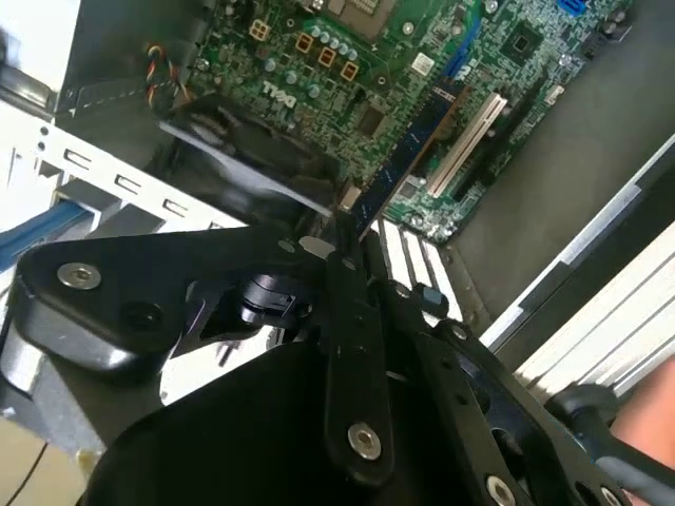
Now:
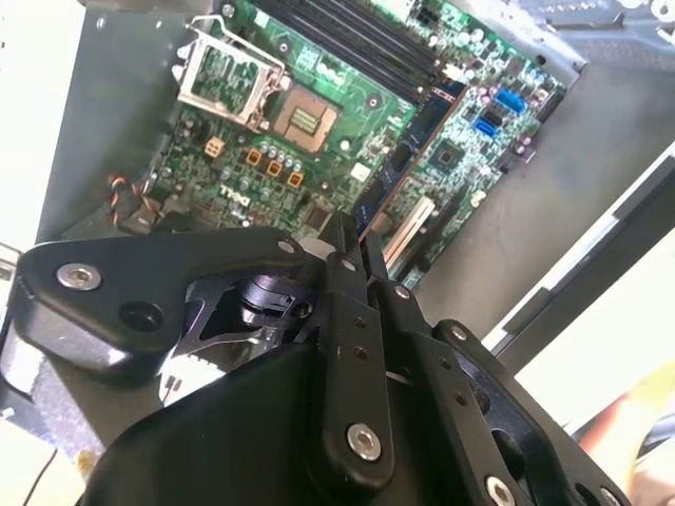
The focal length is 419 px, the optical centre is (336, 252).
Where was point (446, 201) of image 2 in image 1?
[517, 100]
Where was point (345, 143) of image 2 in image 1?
[408, 26]
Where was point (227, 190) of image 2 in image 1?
[270, 87]
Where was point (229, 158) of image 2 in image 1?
[275, 47]
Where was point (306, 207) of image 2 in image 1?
[359, 108]
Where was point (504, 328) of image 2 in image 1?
[637, 184]
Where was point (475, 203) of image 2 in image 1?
[550, 102]
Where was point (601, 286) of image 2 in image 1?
out of view
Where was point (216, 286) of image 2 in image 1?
on the gripper
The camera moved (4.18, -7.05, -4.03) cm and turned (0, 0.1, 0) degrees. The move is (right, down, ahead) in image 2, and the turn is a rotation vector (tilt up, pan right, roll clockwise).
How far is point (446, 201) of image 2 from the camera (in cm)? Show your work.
Match in image 1: (517, 100)
Lens distortion: small
With the camera's turn undone = (517, 100) rotated by (0, -0.1, 0) degrees = (516, 100)
Disparity in y = 100 − 201 = -101 px
Pixels from centre = 100 − 252 = -152 px
Depth = (focal length × move down − pixels from centre × move ahead) ÷ disparity = (419 × (-7.05) − (-152) × (-4.03)) ÷ (-101) = (-2953.95 − 612.56) ÷ (-101) = -3566.51 ÷ (-101) = 35.3 cm
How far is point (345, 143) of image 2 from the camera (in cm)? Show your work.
Match in image 1: (408, 26)
Lens distortion: small
With the camera's turn undone = (408, 26) rotated by (0, -0.1, 0) degrees = (407, 26)
Disparity in y = 26 − 143 = -117 px
Pixels from centre = 26 − 252 = -226 px
Depth = (focal length × move down − pixels from centre × move ahead) ÷ disparity = (419 × (-7.05) − (-226) × (-4.03)) ÷ (-117) = (-2953.95 − 910.78) ÷ (-117) = -3864.73 ÷ (-117) = 33.0 cm
